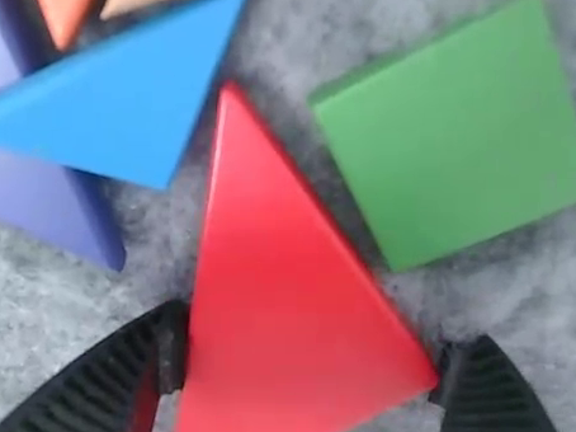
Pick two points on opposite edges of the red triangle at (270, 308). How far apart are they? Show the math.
Real size ~ 4.0 cm
Edges: (192, 297), (407, 327)
Apparent size = sqrt((407 - 192)**2 + (327 - 297)**2) = 217 px
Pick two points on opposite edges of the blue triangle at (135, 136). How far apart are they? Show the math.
Real size ~ 2.4 cm
Edges: (92, 45), (160, 188)
Apparent size = sqrt((160 - 92)**2 + (188 - 45)**2) = 158 px
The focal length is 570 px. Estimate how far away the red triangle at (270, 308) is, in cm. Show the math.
Distance = focal length * real size / apparent size = 570 * 4.0 / 217 = 10.5 cm
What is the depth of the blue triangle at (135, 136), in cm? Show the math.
Distance = focal length * real size / apparent size = 570 * 2.4 / 158 = 8.7 cm
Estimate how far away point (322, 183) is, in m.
0.103
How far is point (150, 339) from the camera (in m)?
0.107
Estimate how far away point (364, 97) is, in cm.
8.9
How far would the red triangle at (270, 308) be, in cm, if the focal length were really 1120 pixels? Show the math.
Distance = focal length * real size / apparent size = 1120 * 4.0 / 217 = 20.6 cm
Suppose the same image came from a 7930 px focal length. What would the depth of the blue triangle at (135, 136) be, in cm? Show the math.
Distance = focal length * real size / apparent size = 7930 * 2.4 / 158 = 120.5 cm
